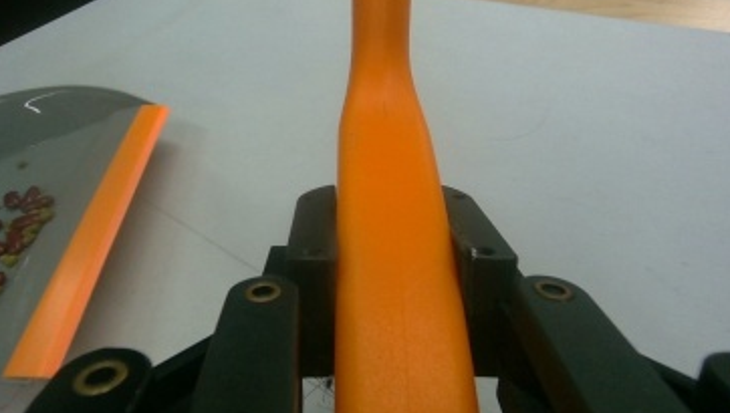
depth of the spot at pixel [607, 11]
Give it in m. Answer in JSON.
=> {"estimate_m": 0.375}
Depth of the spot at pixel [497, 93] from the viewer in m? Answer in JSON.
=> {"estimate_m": 0.279}
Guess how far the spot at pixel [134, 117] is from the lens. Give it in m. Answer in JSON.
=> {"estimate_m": 0.256}
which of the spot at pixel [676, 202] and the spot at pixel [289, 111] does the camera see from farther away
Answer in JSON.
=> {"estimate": "spot at pixel [289, 111]"}
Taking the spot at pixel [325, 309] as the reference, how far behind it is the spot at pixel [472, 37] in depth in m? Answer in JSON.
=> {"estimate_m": 0.249}
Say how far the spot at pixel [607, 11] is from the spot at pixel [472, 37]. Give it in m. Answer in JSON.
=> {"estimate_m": 0.138}
